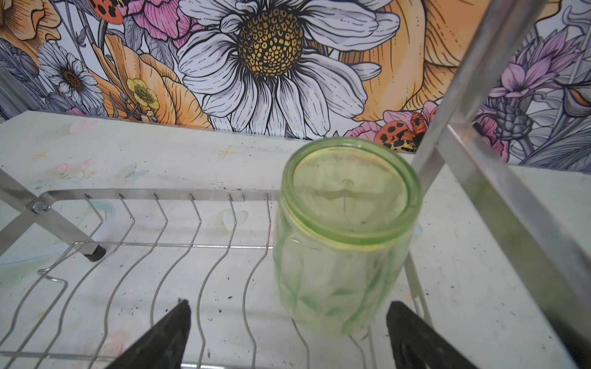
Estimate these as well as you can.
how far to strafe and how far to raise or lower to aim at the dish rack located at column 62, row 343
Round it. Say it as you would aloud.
Left by twenty centimetres / down by ten centimetres

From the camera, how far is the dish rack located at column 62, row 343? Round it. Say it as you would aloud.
Eighteen centimetres

